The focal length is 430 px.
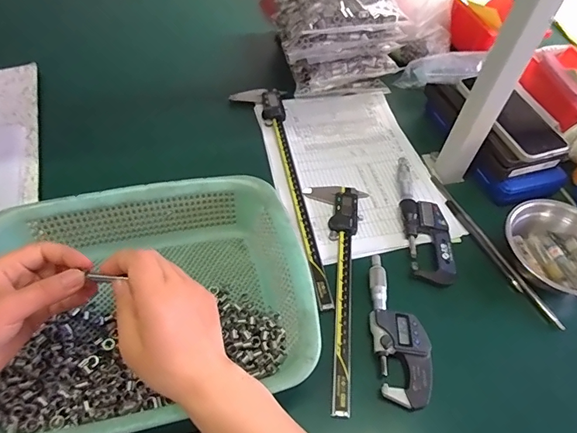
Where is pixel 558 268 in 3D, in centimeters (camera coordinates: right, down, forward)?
(30.9, 5.9, 48.8)

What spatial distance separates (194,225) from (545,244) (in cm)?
42.0

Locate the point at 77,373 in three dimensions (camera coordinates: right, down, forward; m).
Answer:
(-0.189, 0.140, 0.380)

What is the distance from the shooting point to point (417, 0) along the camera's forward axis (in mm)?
669

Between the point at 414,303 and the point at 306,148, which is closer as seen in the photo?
the point at 414,303

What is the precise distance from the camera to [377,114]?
2.196 ft

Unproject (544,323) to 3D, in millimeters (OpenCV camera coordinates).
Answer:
(295, 124, 493)

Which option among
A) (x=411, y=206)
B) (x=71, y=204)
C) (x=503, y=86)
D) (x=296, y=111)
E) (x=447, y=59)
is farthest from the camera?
(x=296, y=111)

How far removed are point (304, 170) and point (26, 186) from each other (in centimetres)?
35.5

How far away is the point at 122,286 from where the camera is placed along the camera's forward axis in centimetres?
32.2

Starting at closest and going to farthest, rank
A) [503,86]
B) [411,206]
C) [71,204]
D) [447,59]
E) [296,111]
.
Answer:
[71,204]
[503,86]
[411,206]
[447,59]
[296,111]

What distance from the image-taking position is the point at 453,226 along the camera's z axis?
1.749 feet

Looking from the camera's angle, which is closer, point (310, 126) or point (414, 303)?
point (414, 303)

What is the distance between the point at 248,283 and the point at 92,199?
0.595ft

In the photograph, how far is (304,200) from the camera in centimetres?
55.4

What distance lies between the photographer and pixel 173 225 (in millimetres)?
475

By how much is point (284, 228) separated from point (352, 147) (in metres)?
0.243

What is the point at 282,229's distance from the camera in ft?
1.408

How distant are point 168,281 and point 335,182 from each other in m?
0.316

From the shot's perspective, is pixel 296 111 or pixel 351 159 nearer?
pixel 351 159

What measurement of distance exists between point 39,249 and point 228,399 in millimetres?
187

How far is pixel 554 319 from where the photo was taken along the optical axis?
47.1 cm

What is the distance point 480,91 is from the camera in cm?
48.4
